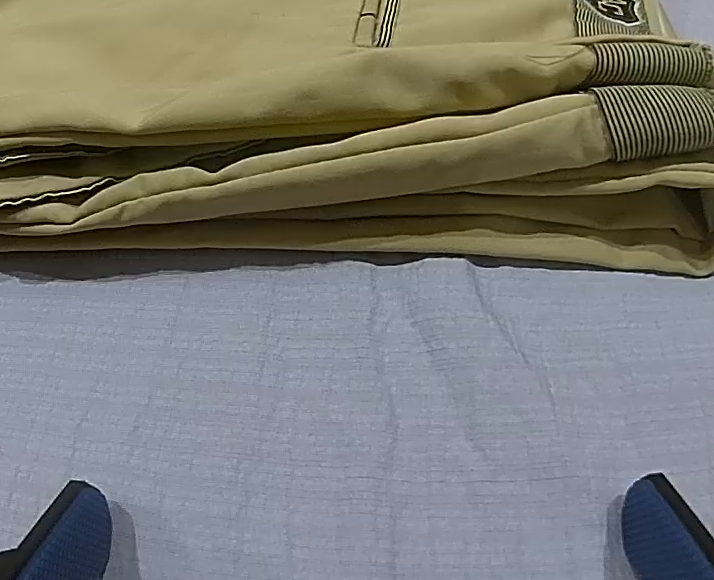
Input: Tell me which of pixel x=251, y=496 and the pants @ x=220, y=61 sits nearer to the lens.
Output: pixel x=251, y=496
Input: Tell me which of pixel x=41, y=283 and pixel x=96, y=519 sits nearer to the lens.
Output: pixel x=96, y=519
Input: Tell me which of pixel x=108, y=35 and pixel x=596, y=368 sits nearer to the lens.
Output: pixel x=596, y=368
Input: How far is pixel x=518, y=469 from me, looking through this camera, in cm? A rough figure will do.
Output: about 12 cm
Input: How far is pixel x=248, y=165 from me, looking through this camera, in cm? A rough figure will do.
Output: about 13 cm
